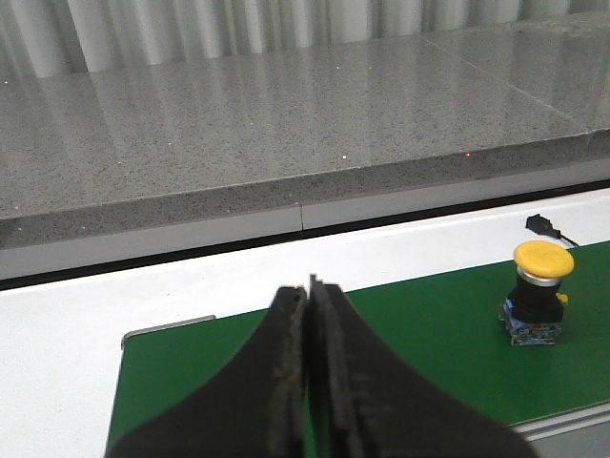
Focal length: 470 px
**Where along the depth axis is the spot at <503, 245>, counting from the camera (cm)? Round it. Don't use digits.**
fifty-seven centimetres

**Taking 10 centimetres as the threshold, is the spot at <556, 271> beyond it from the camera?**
yes

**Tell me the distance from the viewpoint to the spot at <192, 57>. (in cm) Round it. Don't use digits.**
one hundred four centimetres

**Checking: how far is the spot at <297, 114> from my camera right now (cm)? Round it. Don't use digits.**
seventy-two centimetres

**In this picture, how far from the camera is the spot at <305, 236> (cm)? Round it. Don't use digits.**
sixty-two centimetres

